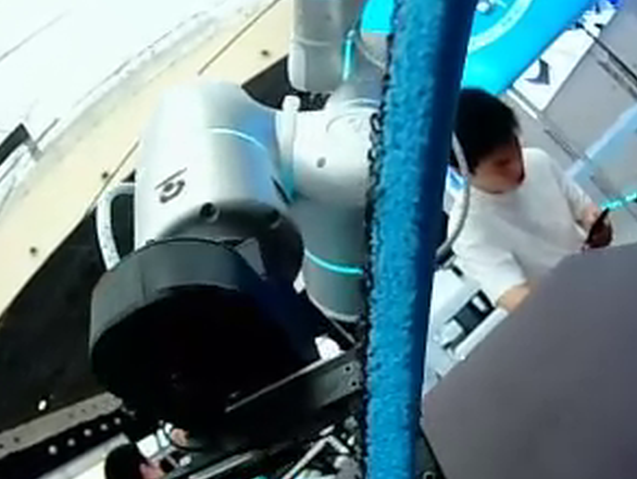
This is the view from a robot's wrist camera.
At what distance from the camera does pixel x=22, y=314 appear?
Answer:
Around 5.39 metres
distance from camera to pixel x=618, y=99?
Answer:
Around 3.06 metres
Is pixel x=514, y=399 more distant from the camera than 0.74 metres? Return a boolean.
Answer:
False
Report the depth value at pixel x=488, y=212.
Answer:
Around 1.16 metres
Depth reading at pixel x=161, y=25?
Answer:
Around 4.94 metres
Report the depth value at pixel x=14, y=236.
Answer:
Around 4.75 metres
